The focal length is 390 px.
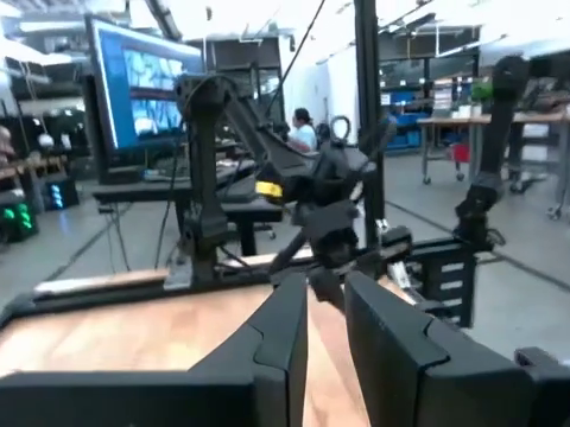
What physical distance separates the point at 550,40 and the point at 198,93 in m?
6.184

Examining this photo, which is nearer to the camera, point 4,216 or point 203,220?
point 203,220

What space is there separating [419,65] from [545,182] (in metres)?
2.278

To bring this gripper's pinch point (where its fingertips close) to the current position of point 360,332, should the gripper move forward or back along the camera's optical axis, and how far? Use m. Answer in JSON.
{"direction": "back", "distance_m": 0.022}

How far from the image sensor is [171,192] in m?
1.245

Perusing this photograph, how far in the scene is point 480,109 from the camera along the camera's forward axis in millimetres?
4583

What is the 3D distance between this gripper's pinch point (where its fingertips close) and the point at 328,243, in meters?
0.356

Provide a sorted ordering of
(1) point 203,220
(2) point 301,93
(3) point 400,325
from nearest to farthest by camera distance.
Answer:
(3) point 400,325, (1) point 203,220, (2) point 301,93

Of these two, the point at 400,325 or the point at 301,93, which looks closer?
the point at 400,325

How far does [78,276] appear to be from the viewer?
10.073 ft

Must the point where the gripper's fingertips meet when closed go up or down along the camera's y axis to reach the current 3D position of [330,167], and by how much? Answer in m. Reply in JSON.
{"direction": "up", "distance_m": 0.078}

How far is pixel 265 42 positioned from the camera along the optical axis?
528.2cm

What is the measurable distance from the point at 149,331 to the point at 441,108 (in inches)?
209.51

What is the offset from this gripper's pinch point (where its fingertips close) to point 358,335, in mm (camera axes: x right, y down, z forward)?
(7, 8, -19)

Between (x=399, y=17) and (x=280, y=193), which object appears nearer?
(x=280, y=193)

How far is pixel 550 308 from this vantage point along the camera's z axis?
2.064 m

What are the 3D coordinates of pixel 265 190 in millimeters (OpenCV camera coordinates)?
(-28, -33, 554)

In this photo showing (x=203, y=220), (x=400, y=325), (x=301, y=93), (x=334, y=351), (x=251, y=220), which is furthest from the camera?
(x=301, y=93)

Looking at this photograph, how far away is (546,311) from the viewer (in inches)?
80.85

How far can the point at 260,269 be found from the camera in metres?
0.808

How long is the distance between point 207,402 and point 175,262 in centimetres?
87.7

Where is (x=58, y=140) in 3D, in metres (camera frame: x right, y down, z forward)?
(-3.119, -1.006, 5.275)

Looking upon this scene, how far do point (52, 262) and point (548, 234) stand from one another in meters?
4.315

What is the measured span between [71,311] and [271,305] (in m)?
0.774

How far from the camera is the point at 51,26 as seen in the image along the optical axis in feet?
16.175

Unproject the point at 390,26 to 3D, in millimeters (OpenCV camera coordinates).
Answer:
(1459, -2597, 5332)

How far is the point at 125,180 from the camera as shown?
1.375 m
